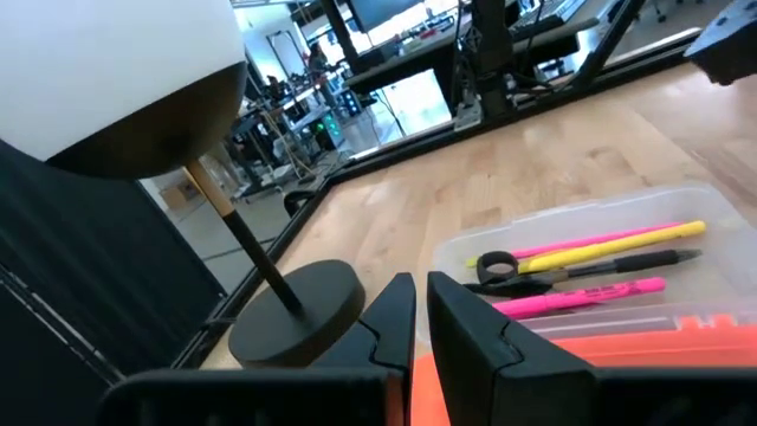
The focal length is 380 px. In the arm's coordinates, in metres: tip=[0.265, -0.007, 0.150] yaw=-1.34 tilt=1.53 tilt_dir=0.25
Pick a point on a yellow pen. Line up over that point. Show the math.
Yellow pen: at (615, 244)
Spot straight below the gripper: below the picture
Gap right in the picture ≈ 0.133 m
Gap up in the picture ≈ 0.177 m
Picture right, in the arm's axes = (cos(yaw), sin(yaw)) = (cos(-1.34), sin(-1.34)) = (0.229, -0.973)
Picture up, in the arm's axes = (-sin(yaw), cos(yaw)) = (0.973, 0.229)
Move = gap right · picture right + gap up · picture up = 0.133 · (0.229, -0.973) + 0.177 · (0.973, 0.229) = (0.203, -0.089) m
Goal = tip + move = (0.265, -0.007) + (0.203, -0.089) = (0.468, -0.096) m
Distance to move = √(0.203² + (-0.089)²) = 0.222 m
Lined up before moving (within 0.02 m)? 0.222 ≥ 0.02, so no
